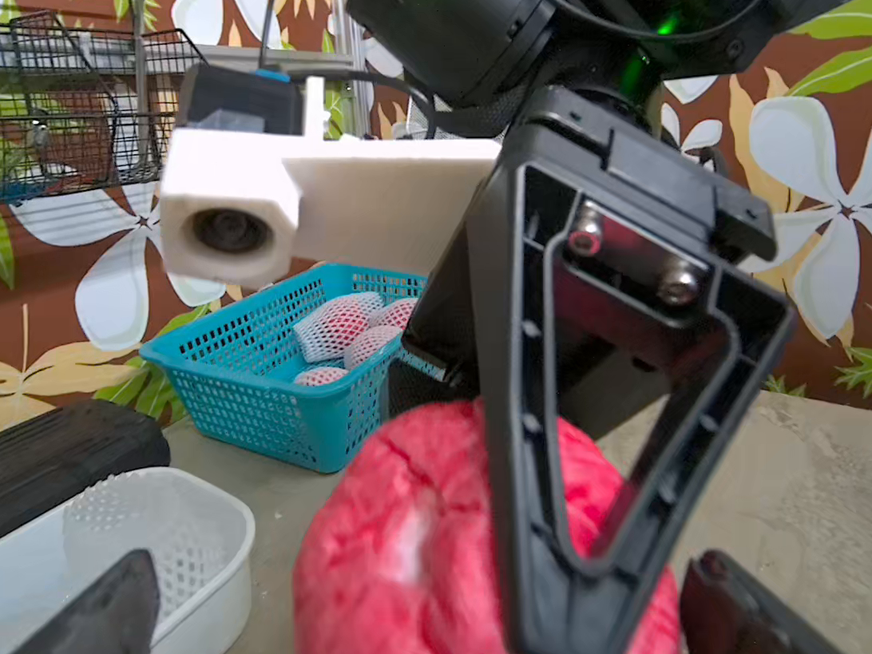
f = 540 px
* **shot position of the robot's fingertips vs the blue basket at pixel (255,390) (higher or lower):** lower
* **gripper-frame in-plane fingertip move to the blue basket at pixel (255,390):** 156 mm to the left, 221 mm down
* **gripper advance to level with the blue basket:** 336 mm
